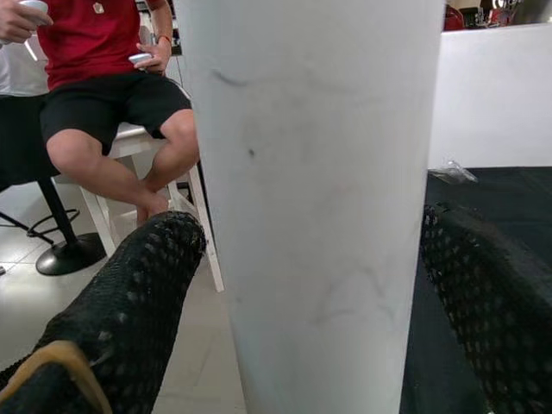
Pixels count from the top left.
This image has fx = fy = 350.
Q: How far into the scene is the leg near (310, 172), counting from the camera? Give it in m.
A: 0.052 m.
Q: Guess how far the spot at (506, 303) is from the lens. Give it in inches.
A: 2.4 in.
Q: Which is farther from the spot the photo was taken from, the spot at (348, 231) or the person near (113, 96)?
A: The person near (113, 96).
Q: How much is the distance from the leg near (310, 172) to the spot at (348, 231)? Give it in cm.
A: 1.2 cm.
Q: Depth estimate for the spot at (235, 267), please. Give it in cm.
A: 6.4 cm.
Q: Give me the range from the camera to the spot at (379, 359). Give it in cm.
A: 6.9 cm.
